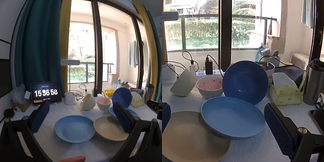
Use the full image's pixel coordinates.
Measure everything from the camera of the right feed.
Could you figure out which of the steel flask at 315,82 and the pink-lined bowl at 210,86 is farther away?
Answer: pink-lined bowl
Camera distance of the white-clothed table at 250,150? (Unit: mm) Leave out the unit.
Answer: 298
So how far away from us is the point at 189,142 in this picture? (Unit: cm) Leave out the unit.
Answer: 29.2
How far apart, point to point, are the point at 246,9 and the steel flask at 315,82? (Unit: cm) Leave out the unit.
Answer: 212.9
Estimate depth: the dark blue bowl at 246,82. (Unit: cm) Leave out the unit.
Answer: 53.3
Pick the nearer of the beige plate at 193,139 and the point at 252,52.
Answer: beige plate at 193,139
